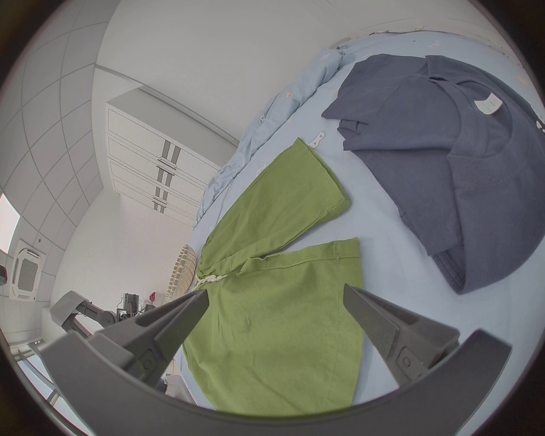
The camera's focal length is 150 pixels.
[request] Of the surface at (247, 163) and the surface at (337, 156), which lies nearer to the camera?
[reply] The surface at (337, 156).
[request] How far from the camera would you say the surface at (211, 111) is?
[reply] 135.1 centimetres.
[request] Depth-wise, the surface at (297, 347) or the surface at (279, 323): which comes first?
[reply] The surface at (297, 347).
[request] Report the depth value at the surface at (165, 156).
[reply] 128.4 centimetres.
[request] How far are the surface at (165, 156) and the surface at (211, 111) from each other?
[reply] 71.5 centimetres.
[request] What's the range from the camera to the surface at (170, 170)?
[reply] 143.2 centimetres.
